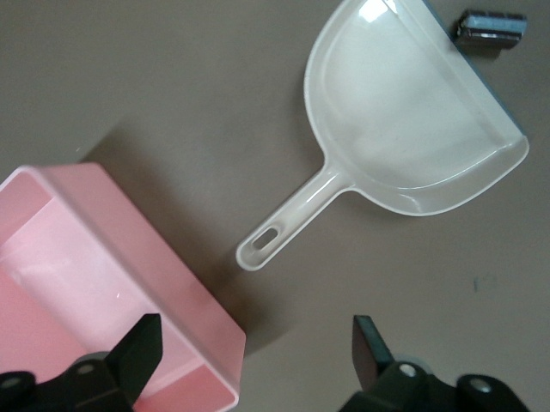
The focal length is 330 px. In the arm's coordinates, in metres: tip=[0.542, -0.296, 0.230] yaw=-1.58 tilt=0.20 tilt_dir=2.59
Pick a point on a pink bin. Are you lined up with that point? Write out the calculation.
Pink bin: at (162, 257)
Going straight down, the gripper lands at: (285, 226)
Error right in the image ≈ -0.146 m
Error up in the image ≈ -0.049 m
Image right, in the arm's axes = (cos(yaw), sin(yaw)) = (cos(-1.58), sin(-1.58)) = (-0.009, -1.000)
Image up, in the arm's axes = (-sin(yaw), cos(yaw)) = (1.000, -0.009)
Move = error right × image right + error up × image up = -0.146 × (-0.009, -1.000) + (-0.049) × (1.000, -0.009) = (-0.048, 0.146) m
New position = tip + move = (0.542, -0.296) + (-0.048, 0.146) = (0.494, -0.150) m
Length of the move = √((-0.048)² + 0.146²) = 0.154 m
Lined up (within 0.02 m)? 0.154 ≥ 0.02, so no
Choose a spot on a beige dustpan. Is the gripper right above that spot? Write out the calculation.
Beige dustpan: at (405, 111)
Going straight down, the gripper lands at: (285, 226)
Error right in the image ≈ 0.122 m
Error up in the image ≈ 0.109 m
Image right, in the arm's axes = (cos(yaw), sin(yaw)) = (cos(-1.58), sin(-1.58)) = (-0.009, -1.000)
Image up, in the arm's axes = (-sin(yaw), cos(yaw)) = (1.000, -0.009)
Move = error right × image right + error up × image up = 0.122 × (-0.009, -1.000) + 0.109 × (1.000, -0.009) = (0.108, -0.123) m
New position = tip + move = (0.542, -0.296) + (0.108, -0.123) = (0.650, -0.419) m
Length of the move = √(0.108² + (-0.123)²) = 0.164 m
Lined up (within 0.02 m)? 0.164 ≥ 0.02, so no
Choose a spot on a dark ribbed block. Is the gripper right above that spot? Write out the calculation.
Dark ribbed block: at (490, 29)
Going straight down, the gripper lands at: (285, 226)
Error right in the image ≈ 0.187 m
Error up in the image ≈ 0.179 m
Image right, in the arm's axes = (cos(yaw), sin(yaw)) = (cos(-1.58), sin(-1.58)) = (-0.009, -1.000)
Image up, in the arm's axes = (-sin(yaw), cos(yaw)) = (1.000, -0.009)
Move = error right × image right + error up × image up = 0.187 × (-0.009, -1.000) + 0.179 × (1.000, -0.009) = (0.177, -0.189) m
New position = tip + move = (0.542, -0.296) + (0.177, -0.189) = (0.719, -0.485) m
Length of the move = √(0.177² + (-0.189)²) = 0.259 m
Lined up (within 0.02 m)? 0.259 ≥ 0.02, so no
